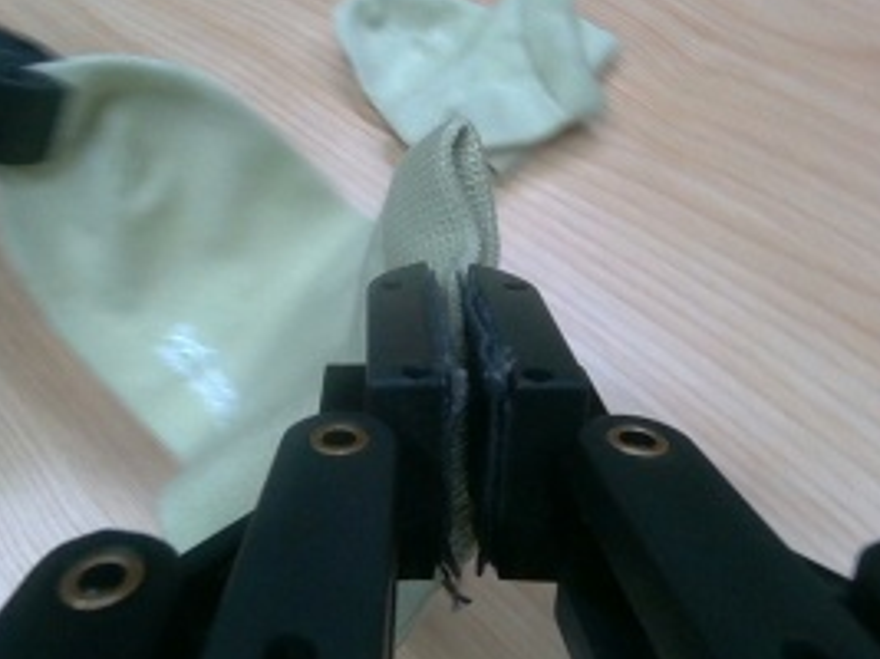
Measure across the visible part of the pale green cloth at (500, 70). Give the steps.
Actual span ≈ 9.2 cm
Edge pixels: (365, 89), (613, 55)
Apparent span = √((613 - 365)² + (89 - 55)²) = 250 px
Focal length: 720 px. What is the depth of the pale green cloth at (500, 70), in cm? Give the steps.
Distance from the camera = focal length · actual span / apparent span = 720 · 9.2 / 250 = 26.5 cm
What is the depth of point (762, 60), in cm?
26.4
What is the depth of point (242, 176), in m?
0.18
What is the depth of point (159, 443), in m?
0.20
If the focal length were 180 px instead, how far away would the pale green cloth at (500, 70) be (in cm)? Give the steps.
Distance from the camera = focal length · actual span / apparent span = 180 · 9.2 / 250 = 6.6 cm
